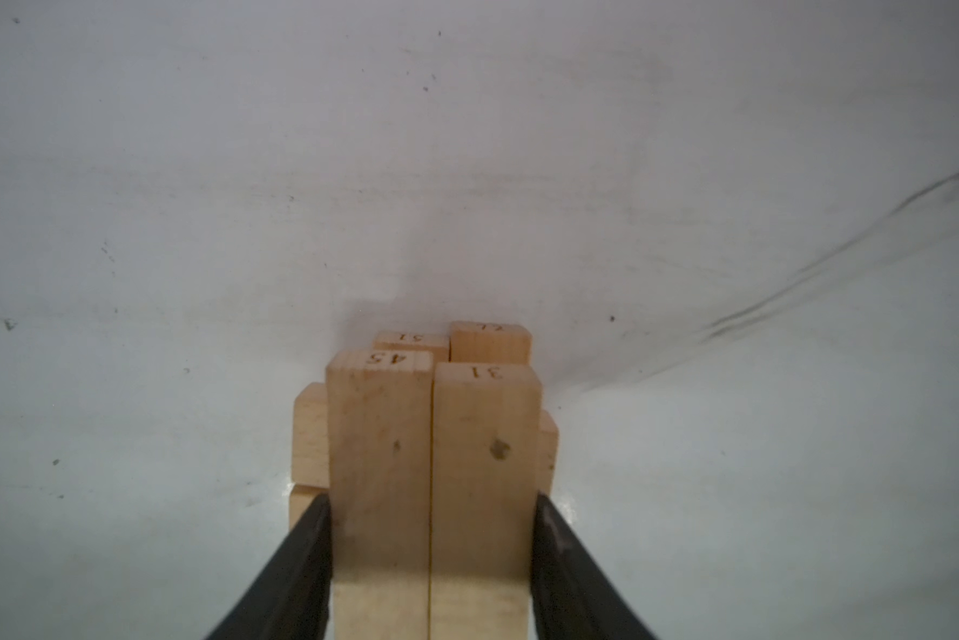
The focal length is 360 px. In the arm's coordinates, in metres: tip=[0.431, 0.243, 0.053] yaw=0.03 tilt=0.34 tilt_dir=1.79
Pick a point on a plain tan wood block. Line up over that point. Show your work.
Plain tan wood block: at (378, 384)
Where the gripper would land: (425, 514)
Offset right in the picture ≈ -0.010 m
Offset up in the picture ≈ 0.035 m
Picture right, in the arm's axes = (cos(yaw), sin(yaw)) = (cos(0.03), sin(0.03)) = (1.000, 0.030)
Picture up, in the arm's axes = (-sin(yaw), cos(yaw)) = (-0.030, 1.000)
Move = offset right × picture right + offset up × picture up = -0.010 × (1.000, 0.030) + 0.035 × (-0.030, 1.000) = (-0.011, 0.035) m
New position = tip + move = (0.431, 0.243) + (-0.011, 0.035) = (0.420, 0.278) m
Distance to move = √((-0.011)² + 0.035²) = 0.037 m
Lined up before moving (within 0.02 m)? 0.037 ≥ 0.02, so no
